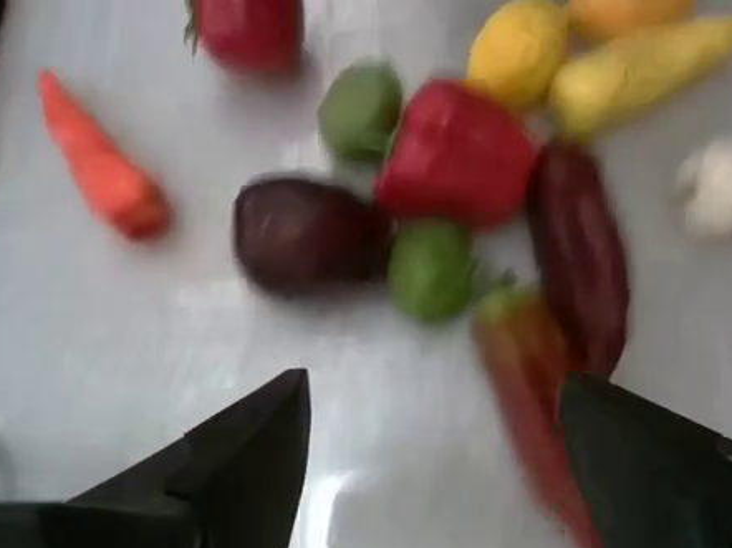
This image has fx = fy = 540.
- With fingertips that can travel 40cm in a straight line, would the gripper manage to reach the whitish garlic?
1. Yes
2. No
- 1.
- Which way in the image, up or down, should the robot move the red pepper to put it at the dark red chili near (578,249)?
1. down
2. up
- 1.
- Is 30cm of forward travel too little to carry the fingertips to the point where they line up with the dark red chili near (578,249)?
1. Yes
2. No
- 2.
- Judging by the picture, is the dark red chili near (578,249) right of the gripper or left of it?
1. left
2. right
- 2.
